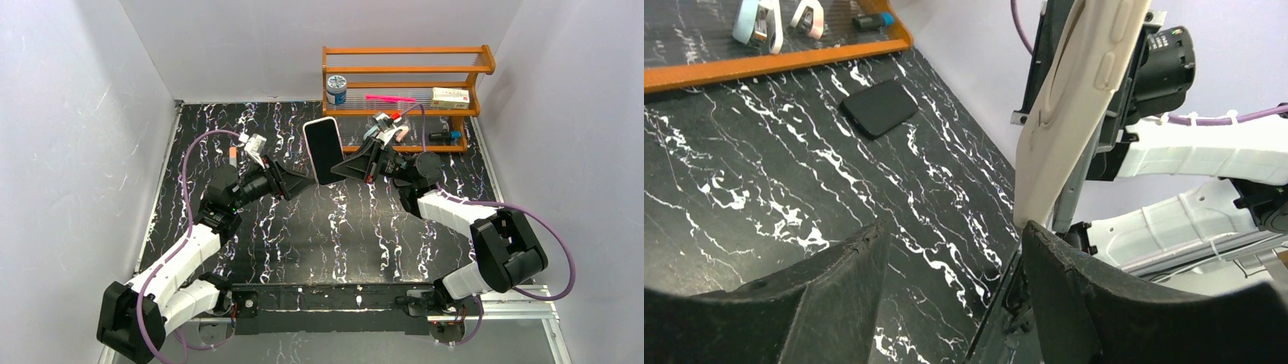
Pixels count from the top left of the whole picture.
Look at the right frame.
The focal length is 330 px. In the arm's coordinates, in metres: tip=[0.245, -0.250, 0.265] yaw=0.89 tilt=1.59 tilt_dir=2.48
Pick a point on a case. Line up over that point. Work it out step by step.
Case: at (1079, 98)
Where the gripper would land: (955, 224)
Gap right in the picture ≈ -0.009 m, after correcting for the viewing angle (in raw pixels, the point is right of the landing spot)
Gap up in the picture ≈ 0.008 m
Picture right, in the arm's axes = (cos(yaw), sin(yaw)) = (cos(0.89), sin(0.89)) = (0.629, 0.777)
Picture up, in the arm's axes = (-sin(yaw), cos(yaw)) = (-0.777, 0.629)
Move = gap right * picture right + gap up * picture up = -0.009 * (0.629, 0.777) + 0.008 * (-0.777, 0.629) = (-0.012, -0.002) m
Goal = tip + move = (0.245, -0.250) + (-0.012, -0.002) = (0.233, -0.252) m
Length of the move = sqrt((-0.012)^2 + (-0.002)^2) = 0.012 m
Lined up to begin with (within 0.02 m)? 0.012 < 0.02, so yes
